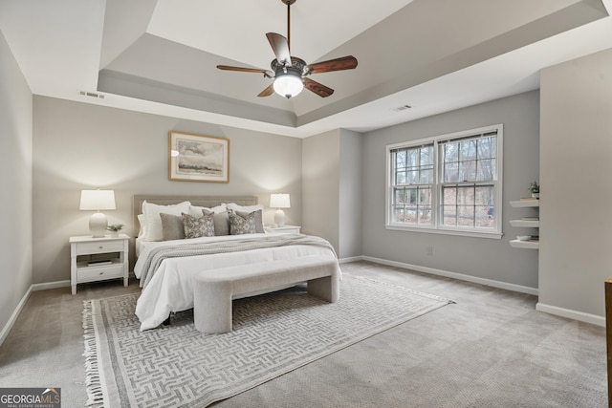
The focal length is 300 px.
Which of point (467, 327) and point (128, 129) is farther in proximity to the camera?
point (128, 129)

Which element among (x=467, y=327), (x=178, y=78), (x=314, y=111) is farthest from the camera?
(x=314, y=111)

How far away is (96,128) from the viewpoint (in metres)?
4.25

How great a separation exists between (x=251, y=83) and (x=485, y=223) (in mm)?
4049

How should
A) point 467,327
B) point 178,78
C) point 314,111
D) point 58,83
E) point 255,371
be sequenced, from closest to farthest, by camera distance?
point 255,371 < point 467,327 < point 58,83 < point 178,78 < point 314,111

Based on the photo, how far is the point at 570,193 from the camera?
3.01 metres

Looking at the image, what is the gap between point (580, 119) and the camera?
2.95m

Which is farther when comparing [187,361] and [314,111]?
[314,111]

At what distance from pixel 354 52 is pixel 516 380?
365 centimetres

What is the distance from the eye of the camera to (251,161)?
5.76 metres

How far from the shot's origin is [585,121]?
2.92 m

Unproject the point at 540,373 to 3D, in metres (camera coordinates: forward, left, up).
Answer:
(2.05, -1.60, -1.15)

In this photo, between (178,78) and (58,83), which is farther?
(178,78)

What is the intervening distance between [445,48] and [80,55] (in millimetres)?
3675

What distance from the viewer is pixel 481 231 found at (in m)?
4.27

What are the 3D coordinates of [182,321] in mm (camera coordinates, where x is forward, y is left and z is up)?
(2875, 1183, -1123)

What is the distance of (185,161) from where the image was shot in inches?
196

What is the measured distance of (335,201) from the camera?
5695mm

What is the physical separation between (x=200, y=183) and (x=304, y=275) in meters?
2.90

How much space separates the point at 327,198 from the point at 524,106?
10.9 ft

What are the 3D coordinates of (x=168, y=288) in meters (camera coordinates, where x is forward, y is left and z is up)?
(2.70, 1.23, -0.75)

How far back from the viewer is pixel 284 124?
18.0ft

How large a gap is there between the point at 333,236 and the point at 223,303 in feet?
11.1
